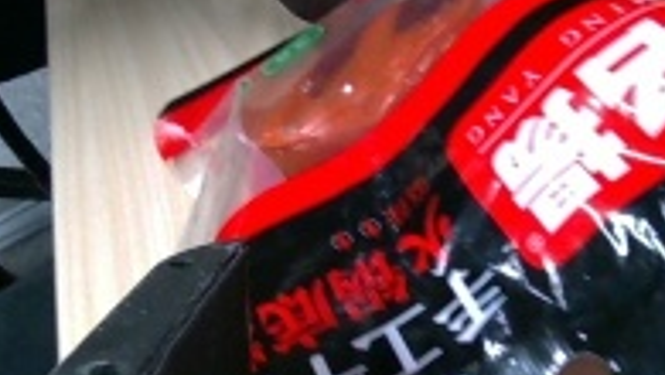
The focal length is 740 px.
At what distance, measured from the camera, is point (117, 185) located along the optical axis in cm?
21.3

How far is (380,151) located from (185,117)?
0.107m

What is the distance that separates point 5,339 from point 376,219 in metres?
0.181

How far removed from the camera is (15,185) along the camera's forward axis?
1289 mm

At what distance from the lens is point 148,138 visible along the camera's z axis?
218mm

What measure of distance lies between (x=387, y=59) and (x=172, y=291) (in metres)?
0.069

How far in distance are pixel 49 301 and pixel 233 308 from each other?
17.8cm

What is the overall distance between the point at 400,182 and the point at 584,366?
0.133 feet

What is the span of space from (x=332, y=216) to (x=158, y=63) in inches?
5.52

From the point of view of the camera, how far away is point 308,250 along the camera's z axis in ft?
0.335

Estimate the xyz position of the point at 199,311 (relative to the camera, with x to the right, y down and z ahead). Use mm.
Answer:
(-14, 13, 79)

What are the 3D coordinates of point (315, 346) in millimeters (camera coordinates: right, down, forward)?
(-2, 20, 91)

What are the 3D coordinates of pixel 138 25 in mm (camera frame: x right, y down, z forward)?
(-62, -52, 251)

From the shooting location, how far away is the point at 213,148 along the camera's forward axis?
7.63 inches

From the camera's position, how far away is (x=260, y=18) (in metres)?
0.223

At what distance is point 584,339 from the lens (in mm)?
85

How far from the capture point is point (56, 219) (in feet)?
0.713

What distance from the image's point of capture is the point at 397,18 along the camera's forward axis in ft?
0.474
